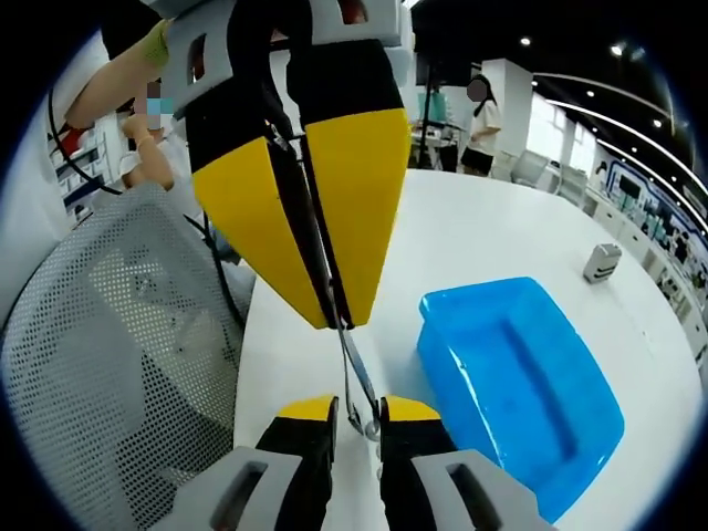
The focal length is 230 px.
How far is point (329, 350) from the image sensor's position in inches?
6.96

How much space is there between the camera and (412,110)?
300.4cm

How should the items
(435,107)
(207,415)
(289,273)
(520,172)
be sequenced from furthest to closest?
1. (520,172)
2. (435,107)
3. (207,415)
4. (289,273)

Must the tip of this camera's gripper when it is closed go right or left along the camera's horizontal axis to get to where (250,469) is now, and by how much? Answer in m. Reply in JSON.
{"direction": "left", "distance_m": 0.033}

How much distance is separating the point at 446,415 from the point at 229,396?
16.4 centimetres

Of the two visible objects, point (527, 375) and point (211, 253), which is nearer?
point (527, 375)

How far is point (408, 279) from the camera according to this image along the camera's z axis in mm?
242

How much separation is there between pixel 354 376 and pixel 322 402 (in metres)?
0.075

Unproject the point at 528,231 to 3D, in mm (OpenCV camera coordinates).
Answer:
(334, -100, 358)

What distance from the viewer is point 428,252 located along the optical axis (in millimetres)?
281

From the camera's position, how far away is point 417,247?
11.39 inches

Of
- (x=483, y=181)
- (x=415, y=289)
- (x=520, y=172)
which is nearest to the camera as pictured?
(x=415, y=289)

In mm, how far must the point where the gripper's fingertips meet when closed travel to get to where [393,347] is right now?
60

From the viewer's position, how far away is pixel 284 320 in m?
0.197

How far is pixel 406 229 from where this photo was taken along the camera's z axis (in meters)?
0.325

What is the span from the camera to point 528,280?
0.162 meters

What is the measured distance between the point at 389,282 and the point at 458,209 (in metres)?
0.264

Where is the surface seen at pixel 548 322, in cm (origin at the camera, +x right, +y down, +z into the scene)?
(15.7, 3.3, 14.3)

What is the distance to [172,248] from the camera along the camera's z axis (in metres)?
0.146

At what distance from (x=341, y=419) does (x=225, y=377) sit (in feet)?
0.331

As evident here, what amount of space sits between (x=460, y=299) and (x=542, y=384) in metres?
0.111

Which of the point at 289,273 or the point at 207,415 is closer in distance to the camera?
the point at 289,273

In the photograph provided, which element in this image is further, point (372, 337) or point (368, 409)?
point (372, 337)

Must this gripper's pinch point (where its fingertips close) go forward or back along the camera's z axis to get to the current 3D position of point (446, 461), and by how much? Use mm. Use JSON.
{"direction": "back", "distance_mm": 78}

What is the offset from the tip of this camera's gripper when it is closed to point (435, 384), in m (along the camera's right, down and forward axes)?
(0.050, 0.008, 0.019)

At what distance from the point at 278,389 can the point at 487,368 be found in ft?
0.526

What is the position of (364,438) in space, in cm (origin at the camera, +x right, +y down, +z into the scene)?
(0.5, 9.9, 12.5)
